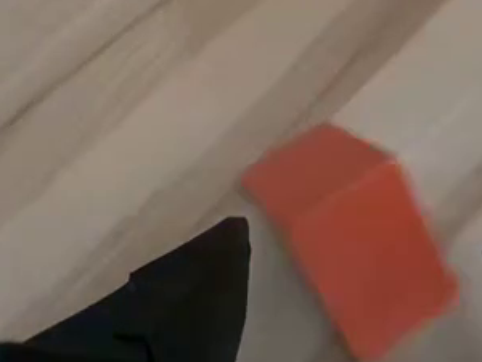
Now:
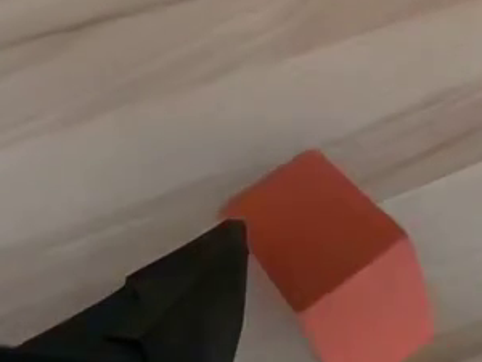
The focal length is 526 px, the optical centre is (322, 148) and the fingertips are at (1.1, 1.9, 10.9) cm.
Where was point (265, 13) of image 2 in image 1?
[158, 38]
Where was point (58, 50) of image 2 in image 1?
[3, 146]
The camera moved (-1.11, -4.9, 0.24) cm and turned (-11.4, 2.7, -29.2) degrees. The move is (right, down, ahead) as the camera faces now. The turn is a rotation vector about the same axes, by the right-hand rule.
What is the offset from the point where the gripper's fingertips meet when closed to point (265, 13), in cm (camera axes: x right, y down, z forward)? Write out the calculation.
In image 1: (158, 38)
Lens distortion: small
Corrected for the turn = (158, 38) rotated by (11.4, -2.7, 29.2) degrees = (227, -157)
Shift in y = -157 - 13 = -170 px
Pixels from centre = -157 - 148 = -305 px
Depth = (focal length * move down - pixels from centre * move ahead) / shift = (526 * (-4.9) - (-305) * 0.24) / (-170) = (-2577.4 - (-73.2)) / (-170) = -2504.2 / (-170) = 14.7 cm
Right of the camera = (x - centre x) * depth / focal length = (265 - 322) * 14.7 / 526 = -1.6 cm
Down from the camera = (y - centre y) * depth / focal length = (13 - 148) * 14.7 / 526 = -3.8 cm
Offset = (right, down, depth) - fingertips = (-1.6, -3.8, 14.7) - (1.1, 1.9, 10.9) = (-2.7, -5.7, 3.8) cm
Between the fingers? no
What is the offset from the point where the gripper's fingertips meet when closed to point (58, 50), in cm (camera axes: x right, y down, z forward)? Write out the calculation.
In image 1: (3, 146)
Lens distortion: small
Corrected for the turn = (3, 146) rotated by (11.4, -2.7, 29.2) degrees = (24, -135)
Shift in y = -135 - 50 = -185 px
Pixels from centre = -135 - 148 = -283 px
Depth = (focal length * move down - pixels from centre * move ahead) / shift = (526 * (-4.9) - (-283) * 0.24) / (-185) = (-2577.4 - (-67.92)) / (-185) = -2509.48 / (-185) = 13.6 cm
Right of the camera = (x - centre x) * depth / focal length = (58 - 322) * 13.6 / 526 = -6.8 cm
Down from the camera = (y - centre y) * depth / focal length = (50 - 148) * 13.6 / 526 = -2.5 cm
Offset = (right, down, depth) - fingertips = (-6.8, -2.5, 13.6) - (1.1, 1.9, 10.9) = (-7.9, -4.4, 2.7) cm
Between the fingers? no
